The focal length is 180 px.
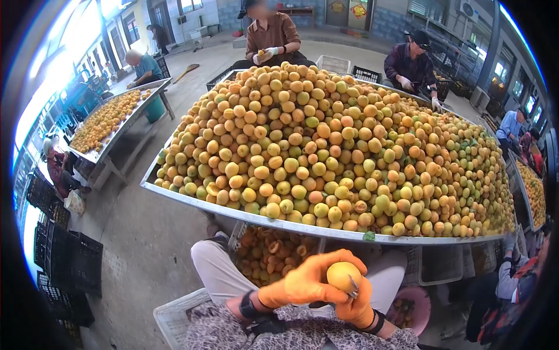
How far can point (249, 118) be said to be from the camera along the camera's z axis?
561mm

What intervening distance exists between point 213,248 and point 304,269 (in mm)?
363

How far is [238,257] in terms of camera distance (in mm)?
669

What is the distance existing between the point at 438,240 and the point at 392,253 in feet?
0.585

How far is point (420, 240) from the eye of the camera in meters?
0.423

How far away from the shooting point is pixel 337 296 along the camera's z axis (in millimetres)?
167

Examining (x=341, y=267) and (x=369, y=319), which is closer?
(x=341, y=267)

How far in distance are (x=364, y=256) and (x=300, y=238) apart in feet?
1.139

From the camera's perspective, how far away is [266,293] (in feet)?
0.786

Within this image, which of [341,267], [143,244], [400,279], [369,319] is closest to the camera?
[341,267]

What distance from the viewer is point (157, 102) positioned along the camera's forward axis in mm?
1313

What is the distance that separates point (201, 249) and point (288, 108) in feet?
1.733

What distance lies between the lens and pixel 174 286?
711mm

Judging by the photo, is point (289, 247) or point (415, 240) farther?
point (289, 247)

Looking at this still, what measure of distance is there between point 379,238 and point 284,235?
15.68 inches

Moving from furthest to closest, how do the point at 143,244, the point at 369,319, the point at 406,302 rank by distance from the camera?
the point at 143,244 → the point at 406,302 → the point at 369,319

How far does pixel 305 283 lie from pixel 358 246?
28.87 inches

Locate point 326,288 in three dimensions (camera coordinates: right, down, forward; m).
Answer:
(0.049, 0.141, 0.186)

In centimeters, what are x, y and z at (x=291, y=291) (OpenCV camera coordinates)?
(0.7, 16.5, 21.2)

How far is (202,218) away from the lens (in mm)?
960

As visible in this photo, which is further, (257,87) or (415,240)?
(257,87)

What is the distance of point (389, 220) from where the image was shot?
0.498 m

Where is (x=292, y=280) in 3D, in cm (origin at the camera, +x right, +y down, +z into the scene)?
(0.8, 15.3, 22.8)
